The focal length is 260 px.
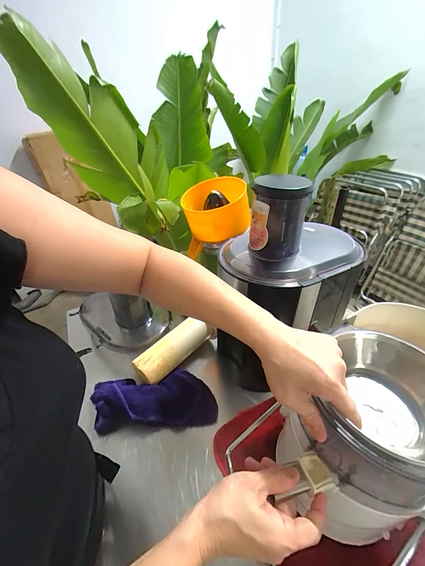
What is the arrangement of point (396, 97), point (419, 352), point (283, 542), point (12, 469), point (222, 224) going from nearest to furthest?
point (12, 469), point (283, 542), point (419, 352), point (222, 224), point (396, 97)

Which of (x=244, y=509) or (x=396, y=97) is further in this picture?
(x=396, y=97)

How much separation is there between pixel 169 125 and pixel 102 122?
1.607ft

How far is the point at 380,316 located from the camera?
40.7 cm

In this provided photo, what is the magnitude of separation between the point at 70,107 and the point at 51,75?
0.057m

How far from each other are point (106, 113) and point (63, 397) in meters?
0.631

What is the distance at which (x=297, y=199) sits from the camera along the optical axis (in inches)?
14.17

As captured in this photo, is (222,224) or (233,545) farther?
(222,224)

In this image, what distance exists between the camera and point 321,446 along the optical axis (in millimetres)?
289

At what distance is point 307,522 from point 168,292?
0.870 ft

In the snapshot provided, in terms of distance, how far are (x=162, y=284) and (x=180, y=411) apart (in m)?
0.295

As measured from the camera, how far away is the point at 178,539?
0.221 m

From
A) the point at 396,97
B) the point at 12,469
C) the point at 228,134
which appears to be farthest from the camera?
the point at 396,97

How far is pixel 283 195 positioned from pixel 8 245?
1.033 ft

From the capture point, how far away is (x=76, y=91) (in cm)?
51.2

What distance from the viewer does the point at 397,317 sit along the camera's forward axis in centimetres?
40.1

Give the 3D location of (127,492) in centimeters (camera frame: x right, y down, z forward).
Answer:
(-13.5, 33.4, 41.1)

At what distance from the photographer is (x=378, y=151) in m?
2.234

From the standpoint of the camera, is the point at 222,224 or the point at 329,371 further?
the point at 222,224

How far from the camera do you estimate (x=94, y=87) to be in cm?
55.3

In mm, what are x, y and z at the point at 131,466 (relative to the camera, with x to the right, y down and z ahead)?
(-135, 309, 433)

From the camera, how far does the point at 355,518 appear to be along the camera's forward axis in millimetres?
306

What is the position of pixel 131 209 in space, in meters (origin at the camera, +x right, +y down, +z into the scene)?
(-0.192, -0.172, 0.608)
